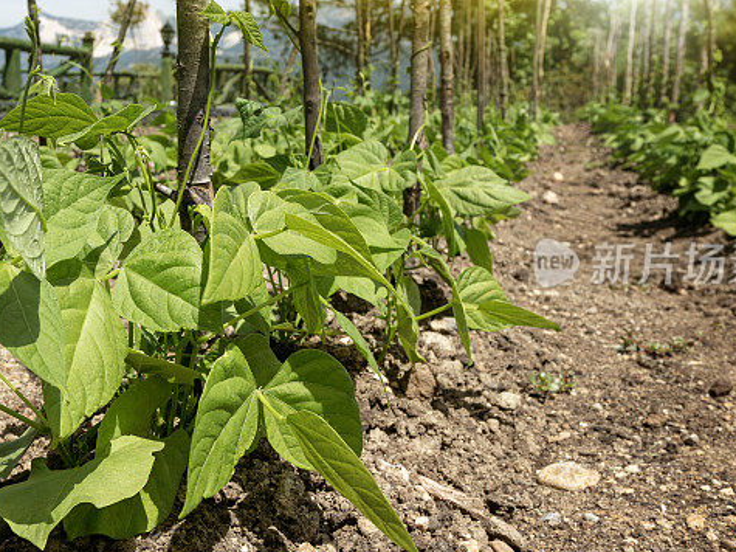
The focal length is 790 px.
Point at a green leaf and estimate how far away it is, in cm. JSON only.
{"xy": [226, 417], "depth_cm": 41.9}
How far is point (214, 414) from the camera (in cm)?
41.1
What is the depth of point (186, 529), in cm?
49.6
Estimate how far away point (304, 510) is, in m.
0.534
